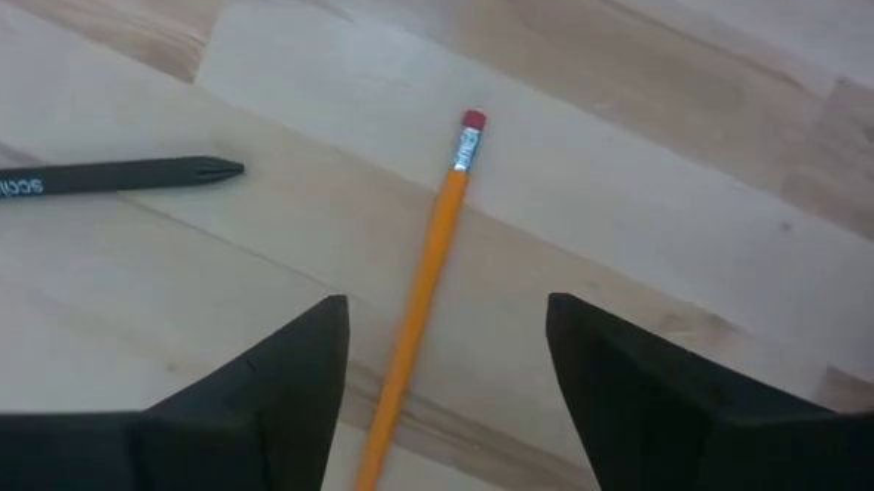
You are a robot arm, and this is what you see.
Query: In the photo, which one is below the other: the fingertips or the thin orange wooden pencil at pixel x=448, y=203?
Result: The fingertips appear below the thin orange wooden pencil at pixel x=448, y=203 in the photo.
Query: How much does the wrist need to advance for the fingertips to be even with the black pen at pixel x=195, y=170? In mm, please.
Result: Estimated 53 millimeters.
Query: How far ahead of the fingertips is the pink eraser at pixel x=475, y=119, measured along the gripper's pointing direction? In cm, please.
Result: 5.9 centimeters forward.
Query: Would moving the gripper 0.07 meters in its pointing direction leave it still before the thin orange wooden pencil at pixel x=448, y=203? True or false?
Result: false
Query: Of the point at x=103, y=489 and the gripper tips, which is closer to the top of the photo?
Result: The gripper tips are closer to the top edge than the point at x=103, y=489.
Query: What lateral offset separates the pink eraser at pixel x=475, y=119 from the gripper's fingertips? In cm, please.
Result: 1.2 centimeters to the right, roughly.
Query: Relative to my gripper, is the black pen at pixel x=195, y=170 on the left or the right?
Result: left
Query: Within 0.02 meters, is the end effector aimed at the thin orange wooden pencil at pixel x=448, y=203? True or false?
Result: true
